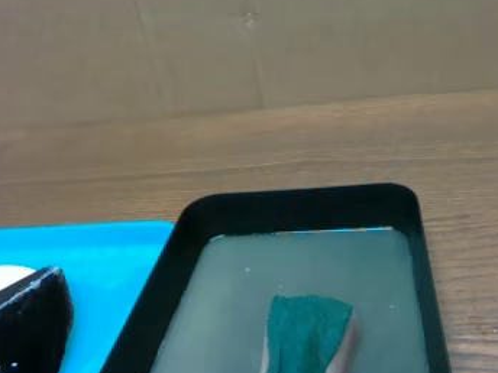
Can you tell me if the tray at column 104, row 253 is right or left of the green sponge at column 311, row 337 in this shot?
Left

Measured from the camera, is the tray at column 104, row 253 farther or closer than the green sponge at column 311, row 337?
Farther

